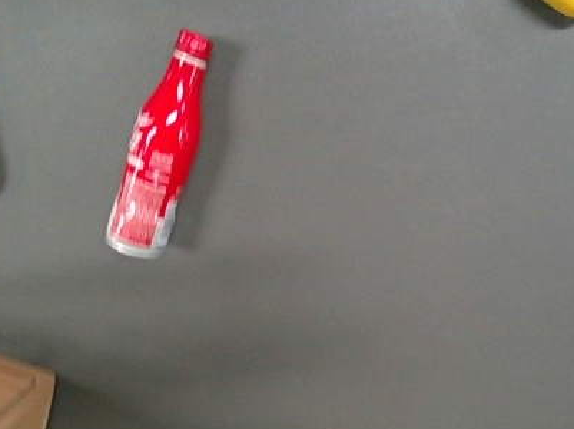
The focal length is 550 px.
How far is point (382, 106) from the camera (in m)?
0.47
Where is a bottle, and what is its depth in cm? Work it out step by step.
Location: (169, 125)
Edges: (130, 255), (197, 33)
Apparent span = √((197 − 130)² + (255 − 33)²) = 232 px
Actual span ≈ 18.8 cm
Depth = focal length × actual span ÷ apparent span = 550 × 18.8 ÷ 232 = 44.6 cm
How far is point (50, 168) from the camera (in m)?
0.49
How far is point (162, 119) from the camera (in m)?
0.44
